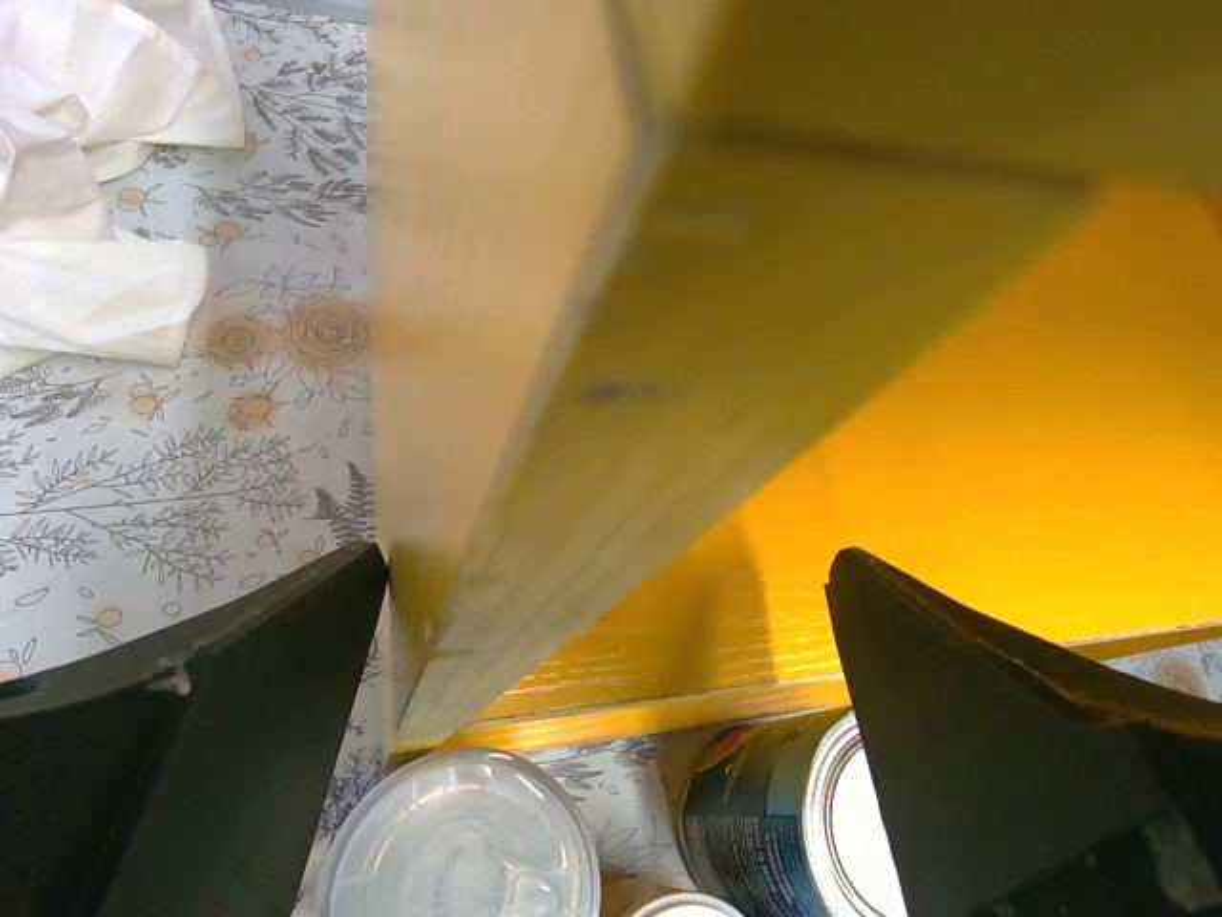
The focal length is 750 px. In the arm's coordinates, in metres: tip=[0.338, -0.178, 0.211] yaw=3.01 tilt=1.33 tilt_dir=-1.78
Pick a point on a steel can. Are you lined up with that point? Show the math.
Steel can: pixel (783, 839)
Going straight down, the gripper lands at: (460, 701)
Error right in the image ≈ 0.099 m
Error up in the image ≈ -0.053 m
Image right, in the arm's axes = (cos(yaw), sin(yaw)) = (cos(3.01), sin(3.01)) = (-0.991, 0.131)
Image up, in the arm's axes = (-sin(yaw), cos(yaw)) = (-0.131, -0.991)
Move = error right × image right + error up × image up = 0.099 × (-0.991, 0.131) + (-0.053) × (-0.131, -0.991) = (-0.091, 0.065) m
New position = tip + move = (0.338, -0.178) + (-0.091, 0.065) = (0.247, -0.113) m
Distance to move = √((-0.091)² + 0.065²) = 0.112 m
Lined up (within 0.02 m)? 0.112 ≥ 0.02, so no
